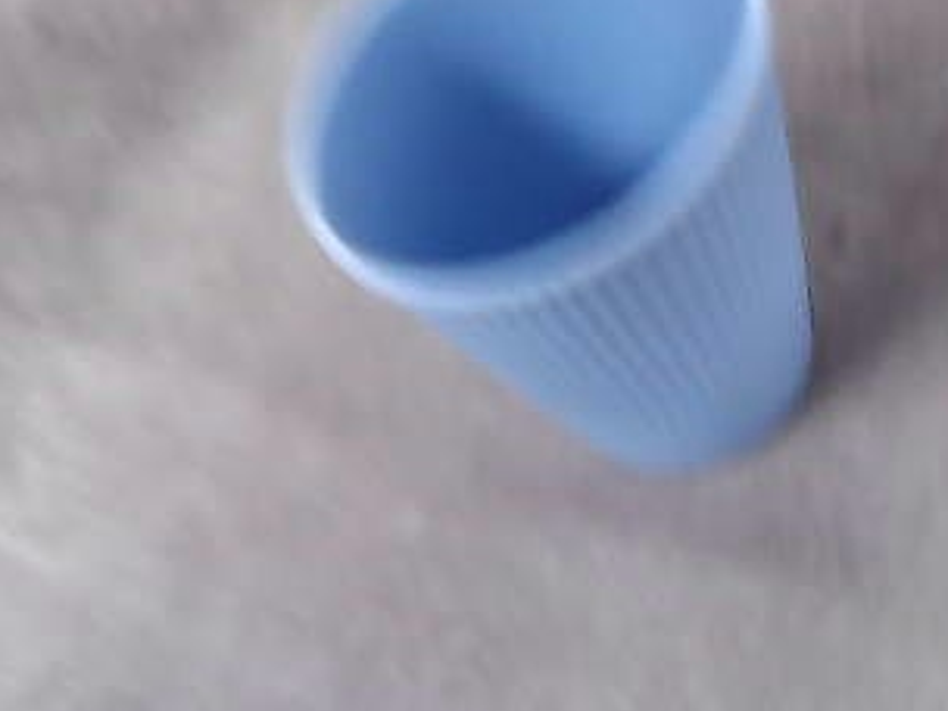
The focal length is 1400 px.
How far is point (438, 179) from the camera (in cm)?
27.6
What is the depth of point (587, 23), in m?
0.265
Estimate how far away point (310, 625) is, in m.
0.344
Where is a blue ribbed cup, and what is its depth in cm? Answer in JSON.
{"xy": [544, 154], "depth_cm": 29.3}
